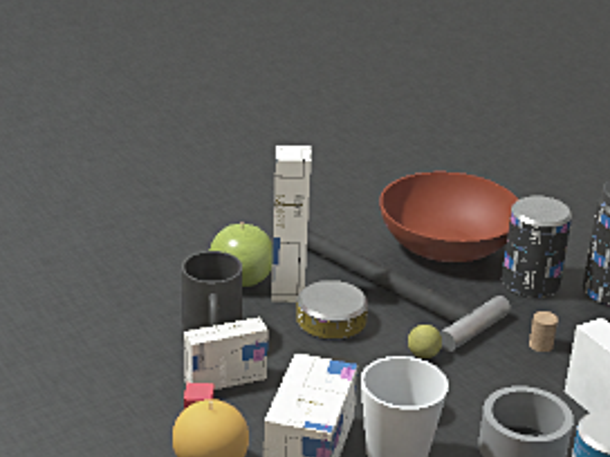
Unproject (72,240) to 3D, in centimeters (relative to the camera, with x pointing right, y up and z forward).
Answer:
(-30.8, -1.6, 171.8)

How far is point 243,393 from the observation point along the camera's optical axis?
1.447 m

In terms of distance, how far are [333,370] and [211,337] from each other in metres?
0.144

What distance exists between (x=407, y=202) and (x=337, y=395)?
0.506 metres

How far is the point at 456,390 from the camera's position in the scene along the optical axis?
1.467 meters

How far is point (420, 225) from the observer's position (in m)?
1.777

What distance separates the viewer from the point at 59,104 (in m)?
2.083

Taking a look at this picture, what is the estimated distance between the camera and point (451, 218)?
1.790 meters

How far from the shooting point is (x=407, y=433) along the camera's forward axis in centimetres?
129.5

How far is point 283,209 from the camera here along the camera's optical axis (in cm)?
154.4

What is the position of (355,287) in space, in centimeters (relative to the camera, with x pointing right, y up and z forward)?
(6.1, -7.2, 158.0)

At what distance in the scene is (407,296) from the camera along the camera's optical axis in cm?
161.0

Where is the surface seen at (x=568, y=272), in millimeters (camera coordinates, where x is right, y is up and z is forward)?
(342, -57, 1699)

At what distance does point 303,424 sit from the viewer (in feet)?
4.230
